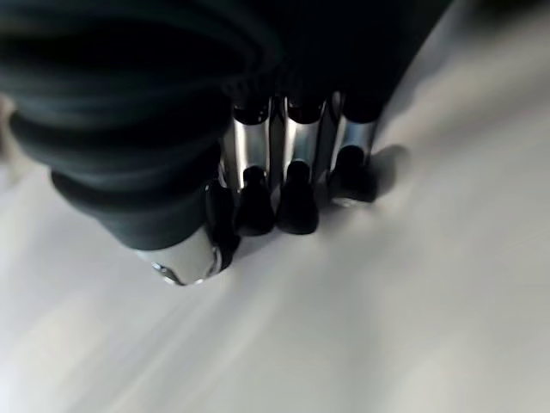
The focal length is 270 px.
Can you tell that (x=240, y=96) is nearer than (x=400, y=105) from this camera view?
Yes

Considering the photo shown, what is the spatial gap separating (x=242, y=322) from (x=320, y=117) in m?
0.11

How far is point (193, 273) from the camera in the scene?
12.5 cm

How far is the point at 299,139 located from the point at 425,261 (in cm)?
7.4

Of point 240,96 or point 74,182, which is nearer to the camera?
point 74,182

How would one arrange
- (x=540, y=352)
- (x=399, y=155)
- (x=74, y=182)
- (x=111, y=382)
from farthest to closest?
1. (x=111, y=382)
2. (x=399, y=155)
3. (x=540, y=352)
4. (x=74, y=182)

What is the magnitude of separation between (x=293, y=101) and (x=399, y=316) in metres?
0.10

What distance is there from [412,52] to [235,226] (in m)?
0.09

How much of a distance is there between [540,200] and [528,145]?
2.2 cm

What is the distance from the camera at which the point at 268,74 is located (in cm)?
7.8

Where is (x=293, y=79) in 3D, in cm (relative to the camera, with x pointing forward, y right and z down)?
(8.2, 1.0, -4.2)

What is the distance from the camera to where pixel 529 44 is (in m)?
0.11

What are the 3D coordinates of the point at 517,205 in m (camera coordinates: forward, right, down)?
(0.105, 0.099, -0.006)

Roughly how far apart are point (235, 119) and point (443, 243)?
0.323 ft

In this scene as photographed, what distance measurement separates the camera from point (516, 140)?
0.11 m

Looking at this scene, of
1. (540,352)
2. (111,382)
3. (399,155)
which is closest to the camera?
(540,352)

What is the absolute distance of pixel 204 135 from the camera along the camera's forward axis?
0.06 m

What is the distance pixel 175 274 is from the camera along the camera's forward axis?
4.82 inches

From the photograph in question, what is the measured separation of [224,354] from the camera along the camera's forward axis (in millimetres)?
148

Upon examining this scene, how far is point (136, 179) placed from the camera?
67 millimetres

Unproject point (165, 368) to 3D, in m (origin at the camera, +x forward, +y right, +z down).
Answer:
(0.161, -0.057, 0.088)

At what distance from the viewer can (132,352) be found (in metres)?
0.17

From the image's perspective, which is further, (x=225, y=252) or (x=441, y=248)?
(x=225, y=252)
